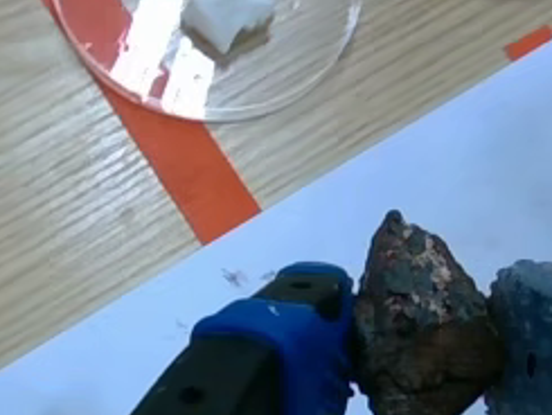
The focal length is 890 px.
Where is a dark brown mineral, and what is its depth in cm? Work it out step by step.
Position in the image: (424, 339)
Edge pixels: (365, 271), (465, 407)
Apparent size = √((465 - 365)² + (407 - 271)²) = 169 px
True size ≈ 2.7 cm
Depth = focal length × true size / apparent size = 890 × 2.7 / 169 = 14.2 cm
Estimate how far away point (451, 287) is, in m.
0.137
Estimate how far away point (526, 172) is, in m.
0.276
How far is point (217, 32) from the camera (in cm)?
25.5
